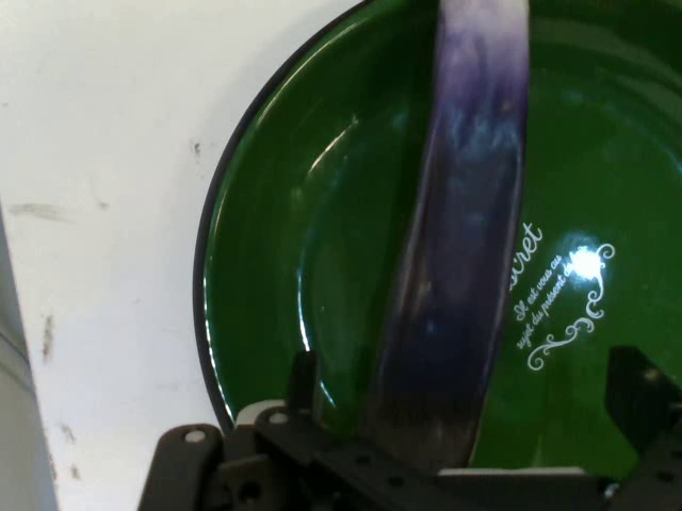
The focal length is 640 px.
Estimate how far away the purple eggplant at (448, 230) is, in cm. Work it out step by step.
True size ≈ 3.1 cm
Edge pixels: (411, 224), (514, 243)
Size in pixels = sqrt((514 - 411)^2 + (243 - 224)^2) = 105 px
Distance = focal length * true size / size in pixels = 640 * 3.1 / 105 = 18.9 cm
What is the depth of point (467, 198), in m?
0.19
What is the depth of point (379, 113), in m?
0.25
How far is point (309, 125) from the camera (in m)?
0.24
